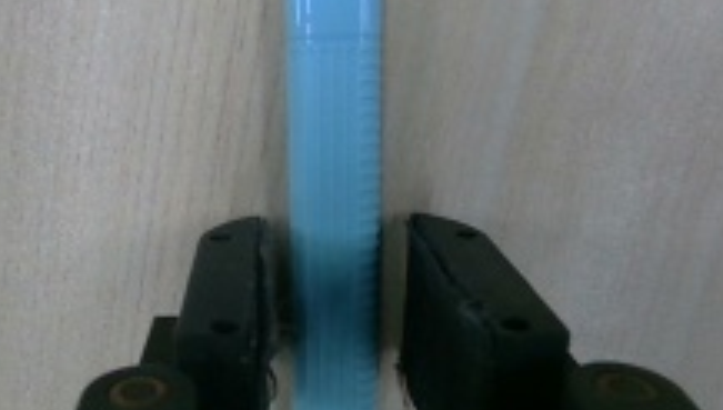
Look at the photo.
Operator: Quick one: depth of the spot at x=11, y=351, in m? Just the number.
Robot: 0.110
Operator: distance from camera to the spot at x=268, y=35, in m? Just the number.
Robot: 0.103
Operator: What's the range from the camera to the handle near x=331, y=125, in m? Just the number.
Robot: 0.103
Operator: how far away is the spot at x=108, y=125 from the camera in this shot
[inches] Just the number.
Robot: 4.1
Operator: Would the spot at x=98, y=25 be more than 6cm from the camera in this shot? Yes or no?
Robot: Yes.
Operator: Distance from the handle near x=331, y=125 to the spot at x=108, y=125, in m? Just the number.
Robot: 0.033
